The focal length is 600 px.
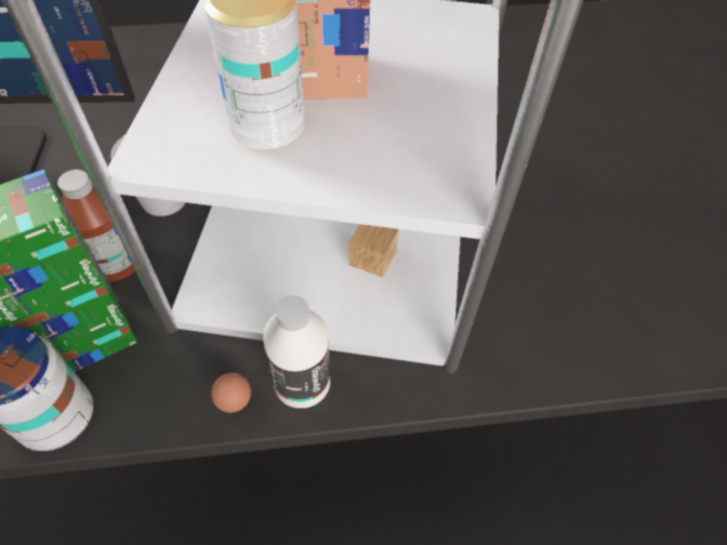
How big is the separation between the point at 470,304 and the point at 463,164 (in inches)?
4.97

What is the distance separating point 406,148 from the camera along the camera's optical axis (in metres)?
0.515

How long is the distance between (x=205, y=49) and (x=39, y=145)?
0.387 metres

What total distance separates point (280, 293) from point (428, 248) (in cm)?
19.0

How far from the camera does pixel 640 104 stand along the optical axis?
0.931 m

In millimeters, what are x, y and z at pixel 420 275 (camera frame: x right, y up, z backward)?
(68, -3, -713)

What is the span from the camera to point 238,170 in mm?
495

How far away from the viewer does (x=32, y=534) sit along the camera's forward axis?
1.186 meters

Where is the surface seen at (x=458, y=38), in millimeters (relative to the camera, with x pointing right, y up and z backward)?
(97, 239, -611)

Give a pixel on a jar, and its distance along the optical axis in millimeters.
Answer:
[25,388], 507 millimeters

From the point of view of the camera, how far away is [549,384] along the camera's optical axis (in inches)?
25.68

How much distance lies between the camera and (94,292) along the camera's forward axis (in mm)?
575

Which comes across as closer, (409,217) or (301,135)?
(409,217)

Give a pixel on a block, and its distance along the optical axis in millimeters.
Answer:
(372, 248), 679 millimeters

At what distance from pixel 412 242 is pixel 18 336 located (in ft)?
1.427

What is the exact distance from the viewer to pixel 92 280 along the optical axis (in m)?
0.562

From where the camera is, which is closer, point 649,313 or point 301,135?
point 301,135

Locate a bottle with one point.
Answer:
(298,353)

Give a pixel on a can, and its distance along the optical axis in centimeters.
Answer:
(259, 69), 44.0 centimeters

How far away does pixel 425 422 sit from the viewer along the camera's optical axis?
2.051 feet
